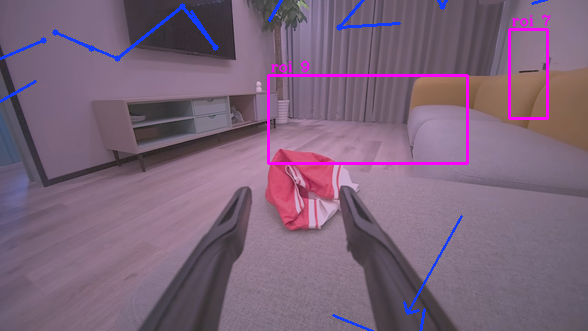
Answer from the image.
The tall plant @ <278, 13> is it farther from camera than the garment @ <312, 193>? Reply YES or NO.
YES

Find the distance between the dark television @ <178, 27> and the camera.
1.9 m

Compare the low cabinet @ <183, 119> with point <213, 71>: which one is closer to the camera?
The low cabinet @ <183, 119>

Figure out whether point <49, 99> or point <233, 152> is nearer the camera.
Point <49, 99>

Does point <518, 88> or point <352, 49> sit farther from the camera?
Point <352, 49>

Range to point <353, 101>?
3.7 m

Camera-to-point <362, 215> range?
0.1 m

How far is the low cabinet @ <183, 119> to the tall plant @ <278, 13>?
2.2 m

